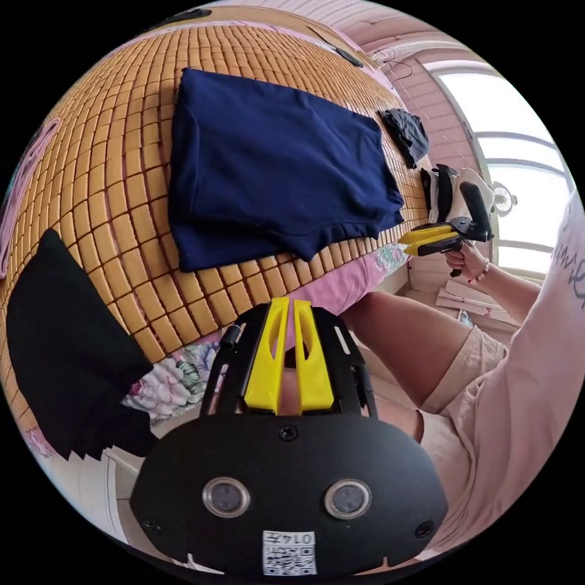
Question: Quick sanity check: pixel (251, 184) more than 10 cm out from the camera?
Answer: yep

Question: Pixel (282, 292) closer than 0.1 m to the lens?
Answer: nope

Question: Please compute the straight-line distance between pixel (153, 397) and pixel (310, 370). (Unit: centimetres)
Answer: 25.9

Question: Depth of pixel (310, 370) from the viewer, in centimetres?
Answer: 7.3

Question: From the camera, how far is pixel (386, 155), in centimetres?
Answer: 40.4

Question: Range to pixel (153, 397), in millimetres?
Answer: 174

